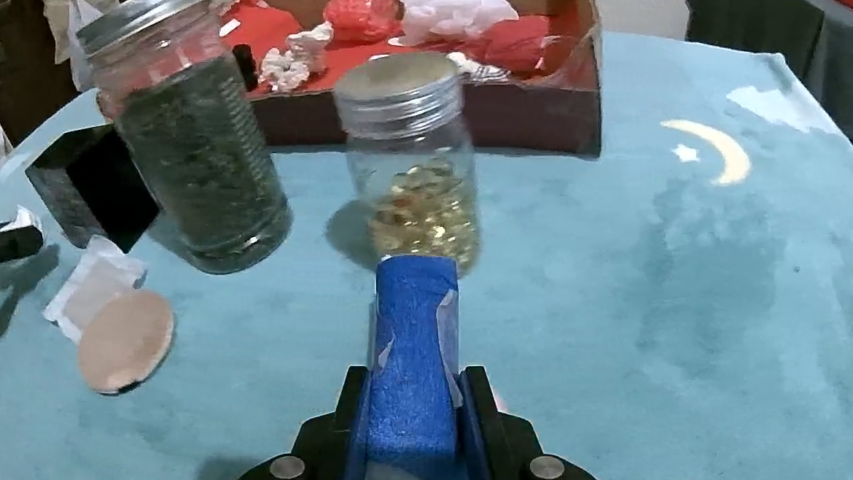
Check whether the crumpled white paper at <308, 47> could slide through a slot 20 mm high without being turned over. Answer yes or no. no
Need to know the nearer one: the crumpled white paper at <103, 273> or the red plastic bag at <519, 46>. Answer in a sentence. Of the crumpled white paper at <103, 273> and the red plastic bag at <519, 46>, the camera is closer to the crumpled white paper.
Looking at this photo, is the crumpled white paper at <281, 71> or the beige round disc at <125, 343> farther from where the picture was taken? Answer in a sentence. Out of the crumpled white paper at <281, 71> and the beige round disc at <125, 343>, the one further from the camera is the crumpled white paper.
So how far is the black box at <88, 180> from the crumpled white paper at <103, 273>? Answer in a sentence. A string stretched from the black box at <88, 180> to the crumpled white paper at <103, 273> would measure 50 mm.
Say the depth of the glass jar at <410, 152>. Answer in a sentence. In this image, the depth of the glass jar at <410, 152> is roughly 133 mm.
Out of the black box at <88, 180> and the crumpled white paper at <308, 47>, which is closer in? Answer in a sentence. Between the black box at <88, 180> and the crumpled white paper at <308, 47>, the one more in the foreground is the black box.
